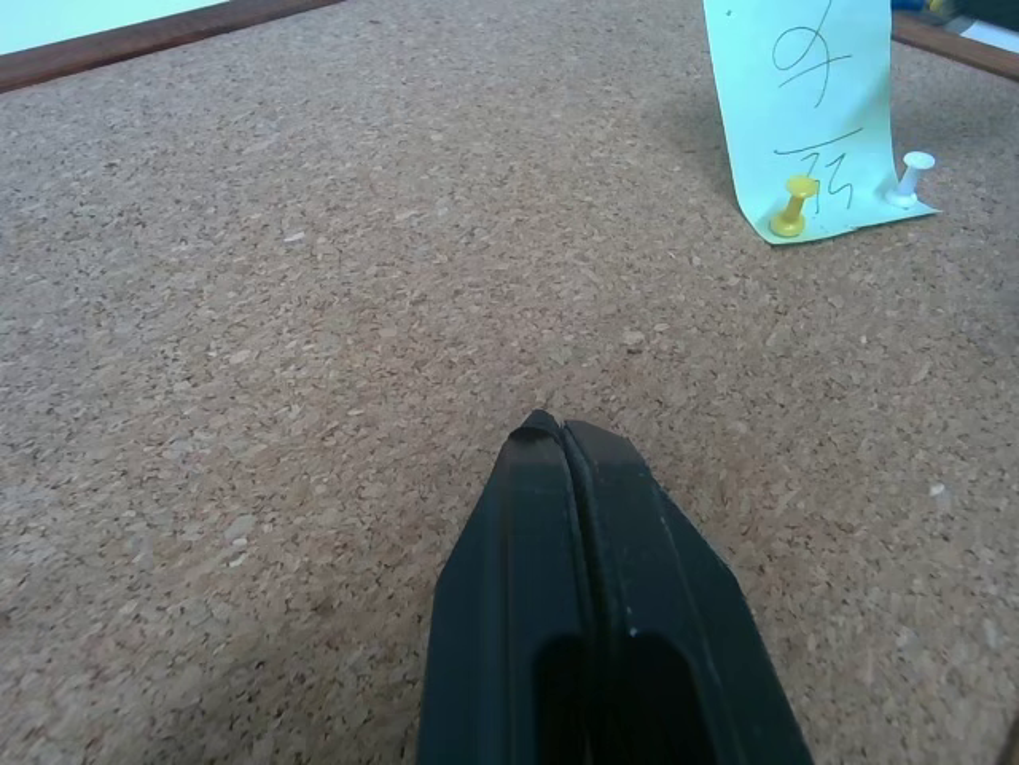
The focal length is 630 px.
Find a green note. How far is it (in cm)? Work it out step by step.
Location: (804, 98)
Endpoints: (724, 127), (890, 97)
Apparent size = sqrt((890 - 724)**2 + (127 - 97)**2) = 169 px
Actual size ~ 4.3 cm
Distance from the camera = focal length * actual size / apparent size = 630 * 4.3 / 169 = 16.0 cm
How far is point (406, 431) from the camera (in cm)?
10.6
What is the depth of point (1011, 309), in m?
0.135
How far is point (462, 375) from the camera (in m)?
0.115
